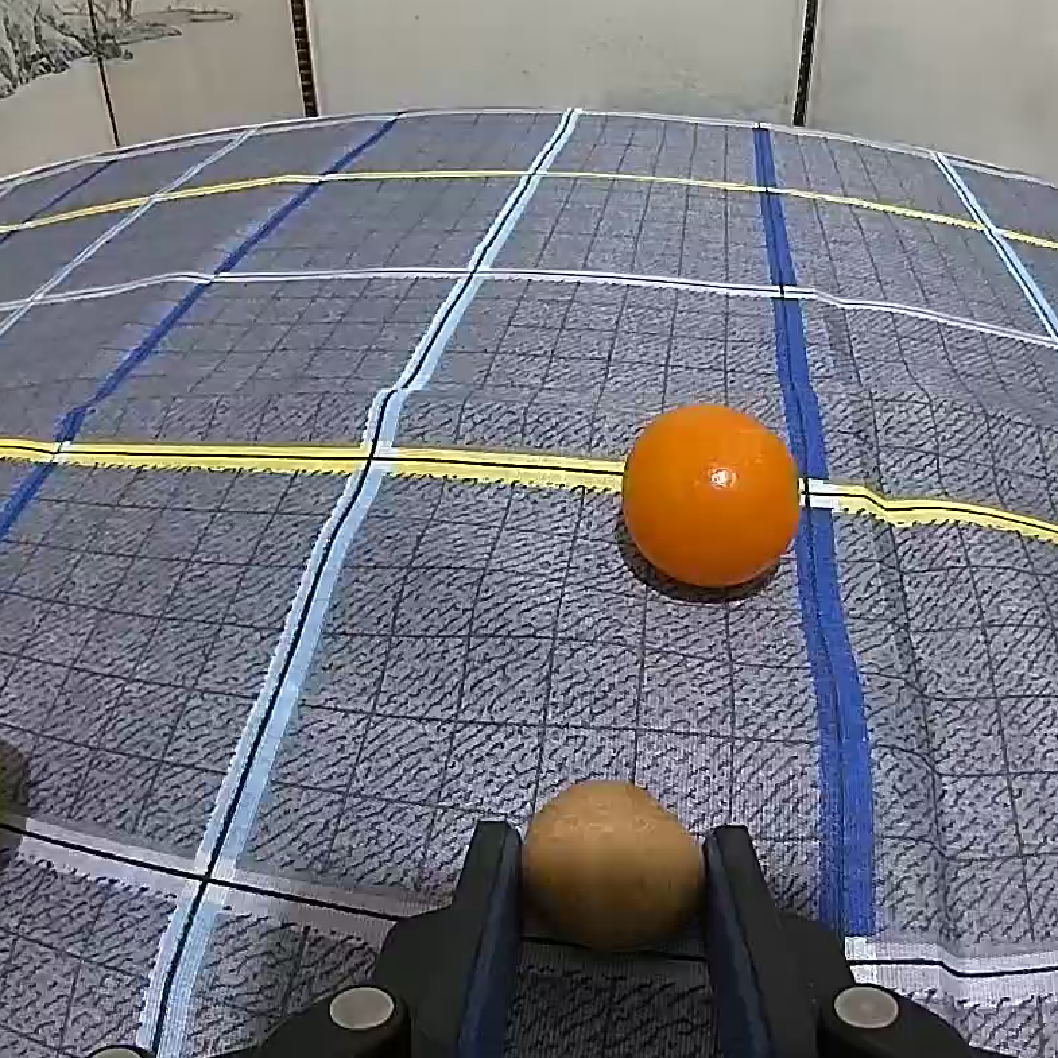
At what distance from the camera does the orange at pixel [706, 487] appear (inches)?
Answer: The camera is 5.8 inches from the orange at pixel [706, 487].
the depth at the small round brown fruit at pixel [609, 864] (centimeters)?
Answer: 10.7 centimeters from the camera.
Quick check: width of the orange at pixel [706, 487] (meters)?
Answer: It's about 0.033 meters across.
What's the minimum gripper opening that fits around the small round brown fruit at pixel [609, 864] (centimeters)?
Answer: It's about 2.6 centimeters across.
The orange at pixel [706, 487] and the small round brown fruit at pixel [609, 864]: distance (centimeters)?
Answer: Best guess: 7.2 centimeters.
